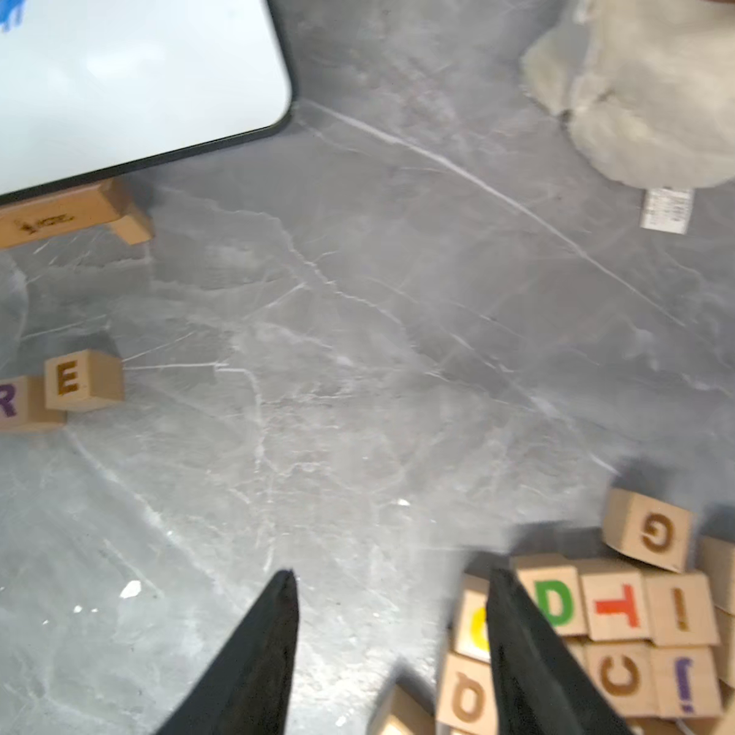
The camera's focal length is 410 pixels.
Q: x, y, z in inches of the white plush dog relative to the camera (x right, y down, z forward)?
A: (5.7, -4.6, 7.4)
